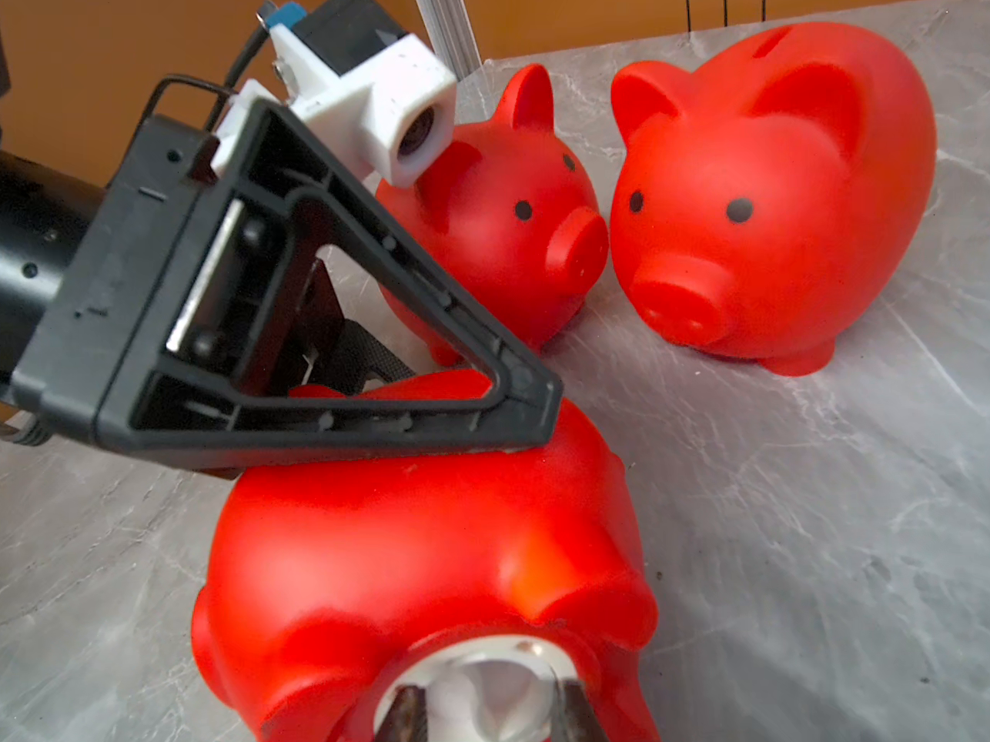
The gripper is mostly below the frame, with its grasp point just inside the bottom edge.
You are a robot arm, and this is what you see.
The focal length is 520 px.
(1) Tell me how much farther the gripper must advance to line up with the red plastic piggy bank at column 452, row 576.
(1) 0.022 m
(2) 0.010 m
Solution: 2
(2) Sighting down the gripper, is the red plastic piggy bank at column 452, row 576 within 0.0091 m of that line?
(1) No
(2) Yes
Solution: 1
